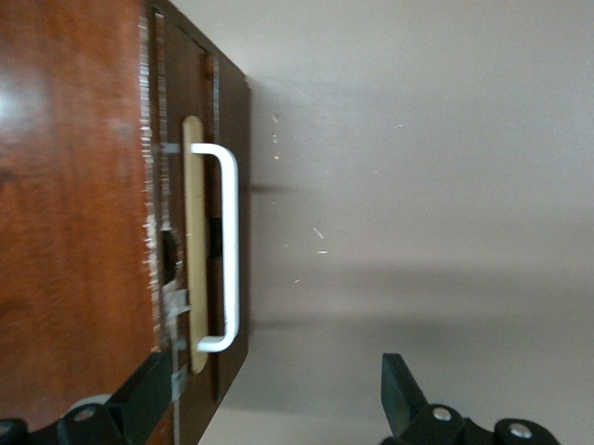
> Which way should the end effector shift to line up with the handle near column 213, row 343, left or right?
Left
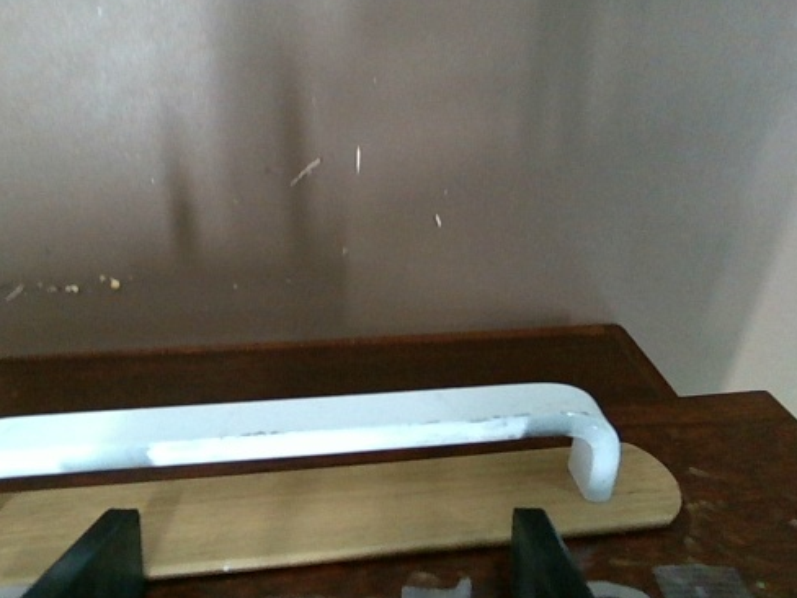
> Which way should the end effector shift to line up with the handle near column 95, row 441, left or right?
Left
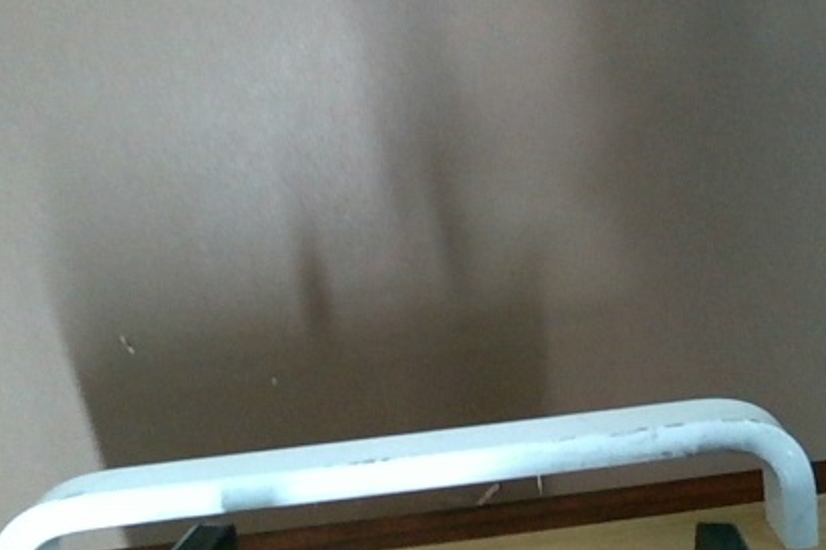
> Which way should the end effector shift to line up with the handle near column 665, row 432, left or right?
Right
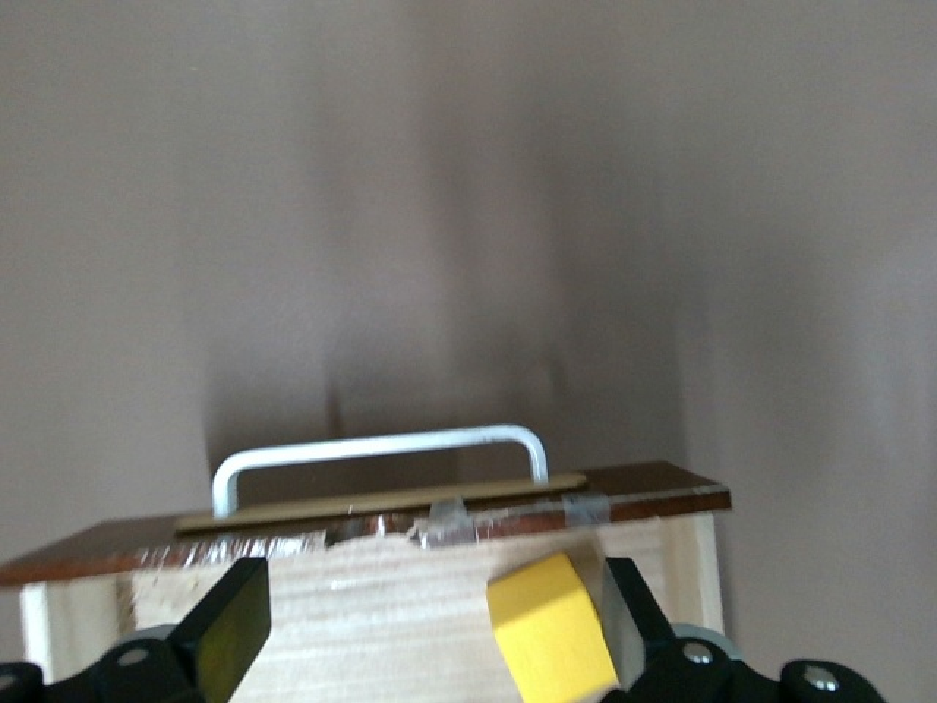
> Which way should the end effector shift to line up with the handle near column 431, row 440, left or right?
Left
